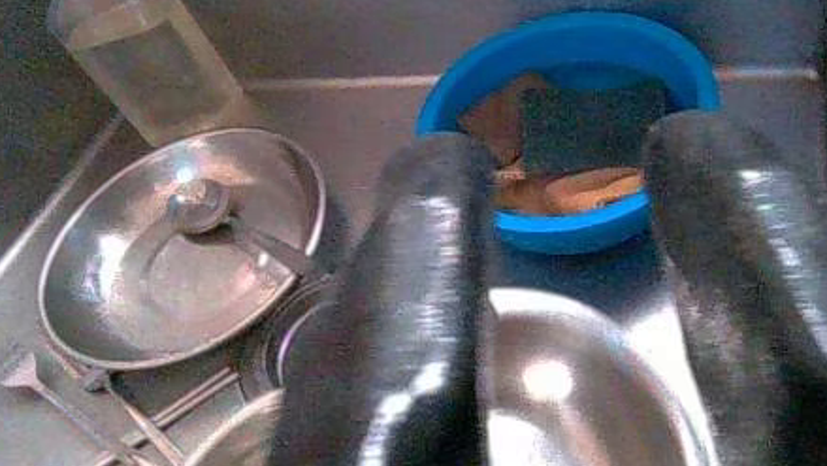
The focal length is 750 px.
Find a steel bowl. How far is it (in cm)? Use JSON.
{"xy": [129, 306], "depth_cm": 45.3}
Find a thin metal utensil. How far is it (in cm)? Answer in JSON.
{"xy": [16, 368], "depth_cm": 43.3}
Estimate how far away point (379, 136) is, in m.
0.48
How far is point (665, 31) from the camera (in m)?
0.41
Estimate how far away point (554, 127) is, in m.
0.44
